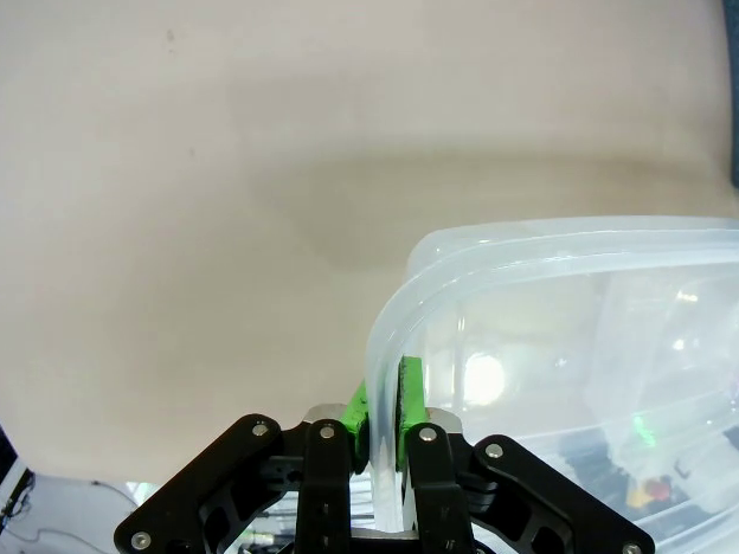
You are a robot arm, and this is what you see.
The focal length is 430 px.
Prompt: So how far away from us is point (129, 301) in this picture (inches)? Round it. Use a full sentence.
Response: From where the picture was taken, point (129, 301) is about 13 inches away.

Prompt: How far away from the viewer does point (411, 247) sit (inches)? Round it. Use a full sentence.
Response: Relative to the camera, point (411, 247) sits at a depth of 13 inches.

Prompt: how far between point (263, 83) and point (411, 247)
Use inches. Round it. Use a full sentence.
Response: The estimated distance from point (411, 247) to point (263, 83) is 7 inches.

